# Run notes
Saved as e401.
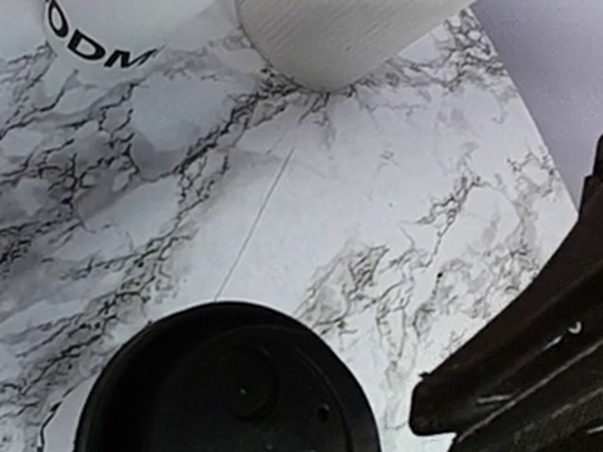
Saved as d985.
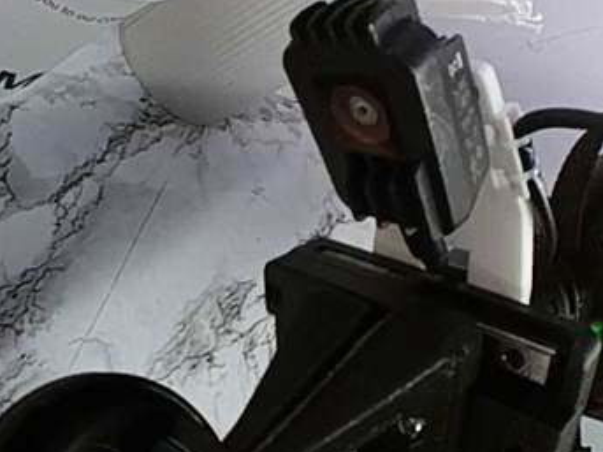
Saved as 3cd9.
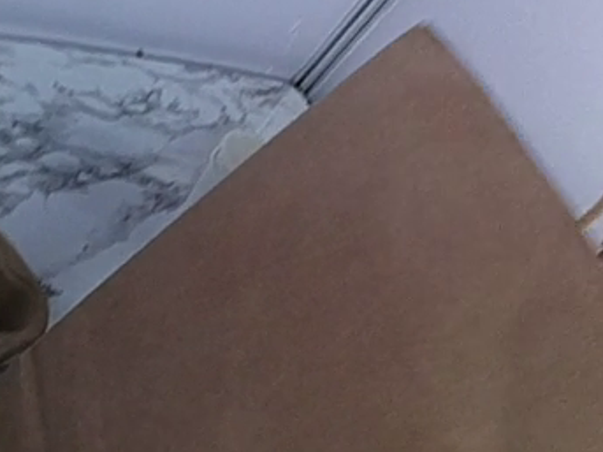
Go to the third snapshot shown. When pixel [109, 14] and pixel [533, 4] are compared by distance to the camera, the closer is pixel [109, 14].
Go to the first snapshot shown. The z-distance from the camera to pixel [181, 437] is 0.123 m.
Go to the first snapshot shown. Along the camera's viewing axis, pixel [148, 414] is 0.121 m out.
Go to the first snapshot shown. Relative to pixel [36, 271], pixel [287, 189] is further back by 0.102 m.
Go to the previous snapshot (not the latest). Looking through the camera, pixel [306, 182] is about 0.461 m away.
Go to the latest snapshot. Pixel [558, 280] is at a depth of 0.140 m.
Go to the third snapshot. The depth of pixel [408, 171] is 0.181 m.
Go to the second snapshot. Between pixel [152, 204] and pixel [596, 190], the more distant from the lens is pixel [152, 204].
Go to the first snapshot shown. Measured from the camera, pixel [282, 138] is 0.345 m away.
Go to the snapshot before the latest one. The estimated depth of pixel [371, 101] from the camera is 0.119 m.
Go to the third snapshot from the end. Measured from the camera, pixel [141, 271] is 0.265 m away.
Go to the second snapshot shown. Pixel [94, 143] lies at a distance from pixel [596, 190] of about 0.242 m.
